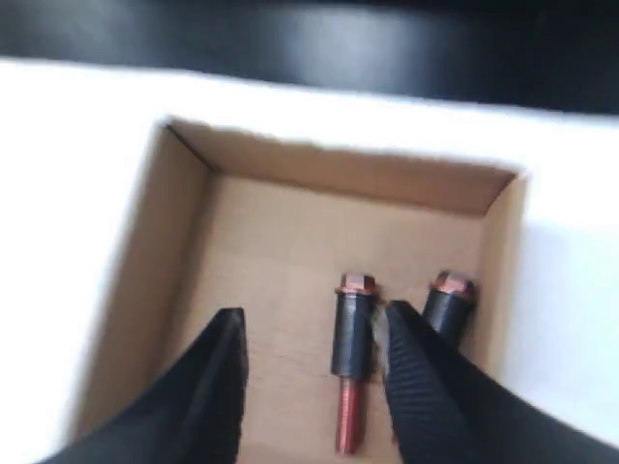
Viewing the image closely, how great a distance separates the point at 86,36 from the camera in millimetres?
381

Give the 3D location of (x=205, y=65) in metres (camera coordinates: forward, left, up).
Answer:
(0.353, 0.080, 0.108)

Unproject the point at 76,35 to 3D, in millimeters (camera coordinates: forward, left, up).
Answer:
(383, 189, 141)

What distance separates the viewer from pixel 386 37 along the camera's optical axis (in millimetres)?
334

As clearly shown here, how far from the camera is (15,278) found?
0.30 meters

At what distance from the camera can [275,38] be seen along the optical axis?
0.35 meters

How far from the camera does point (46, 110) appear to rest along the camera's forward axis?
0.35 m

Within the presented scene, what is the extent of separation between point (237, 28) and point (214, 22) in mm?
21

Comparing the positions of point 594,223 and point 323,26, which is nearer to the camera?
point 594,223

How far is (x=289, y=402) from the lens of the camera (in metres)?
0.26

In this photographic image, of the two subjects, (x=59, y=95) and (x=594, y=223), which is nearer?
(x=594, y=223)

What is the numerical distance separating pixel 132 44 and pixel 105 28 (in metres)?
0.03

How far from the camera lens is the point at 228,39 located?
1.174 feet

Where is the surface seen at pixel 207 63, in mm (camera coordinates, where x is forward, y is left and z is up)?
(353, 78, 110)

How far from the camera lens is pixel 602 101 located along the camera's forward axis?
0.29m

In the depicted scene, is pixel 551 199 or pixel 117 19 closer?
pixel 551 199

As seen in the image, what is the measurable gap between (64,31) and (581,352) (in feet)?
1.39

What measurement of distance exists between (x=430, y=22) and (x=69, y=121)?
264mm

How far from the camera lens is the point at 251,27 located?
358mm

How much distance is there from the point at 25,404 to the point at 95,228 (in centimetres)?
10.7

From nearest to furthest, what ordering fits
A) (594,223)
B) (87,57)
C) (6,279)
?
(594,223) → (6,279) → (87,57)

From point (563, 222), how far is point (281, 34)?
229 millimetres

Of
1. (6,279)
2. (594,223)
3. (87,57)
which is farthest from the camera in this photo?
(87,57)
